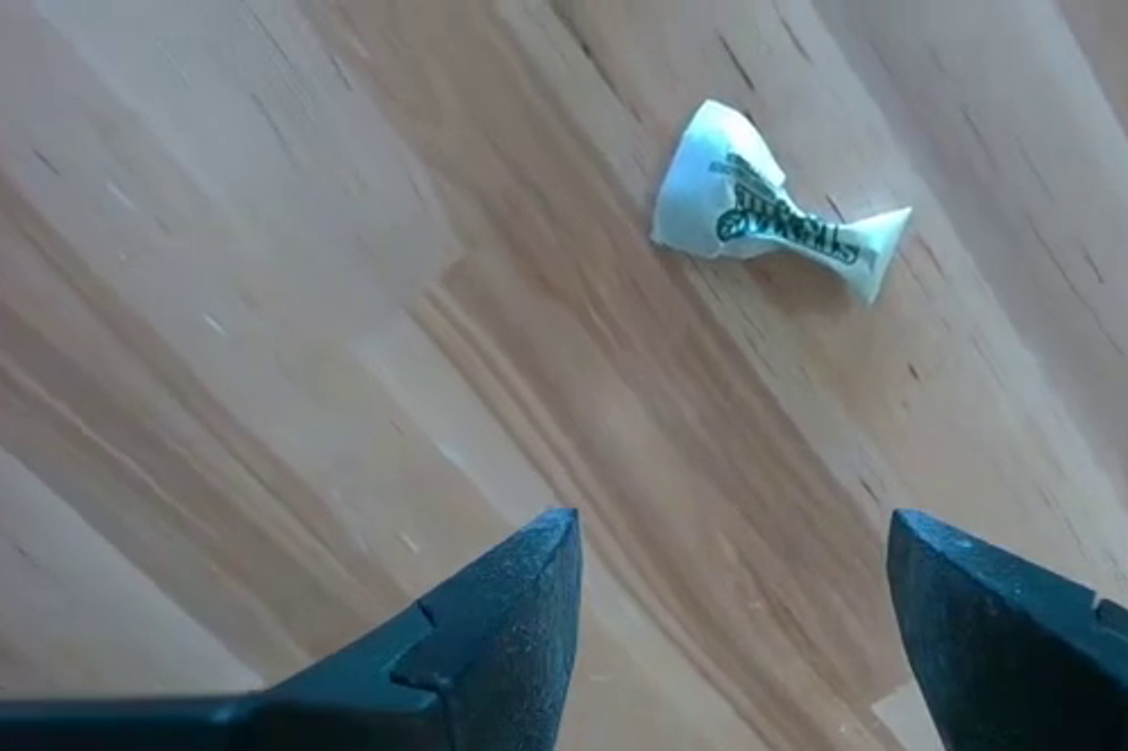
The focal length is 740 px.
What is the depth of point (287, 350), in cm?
18.3
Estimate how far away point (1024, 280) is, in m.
0.18
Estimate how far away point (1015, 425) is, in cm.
19.5
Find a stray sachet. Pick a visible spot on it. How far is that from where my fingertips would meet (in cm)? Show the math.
Where the fingertips would meet: pixel (744, 538), depth ≈ 10.9 cm
Stray sachet: pixel (725, 214), depth ≈ 16.8 cm
Ahead = object depth - fingertip depth = 16.8 - 10.9 = 5.9 cm
Right of the fingertips ≈ 0.1 cm
Down from the fingertips ≈ -6.3 cm
Straight-line distance = √(ahead² + right² + down²) = √(5.9² + 0.1² + (-6.3)²) = 8.6 cm
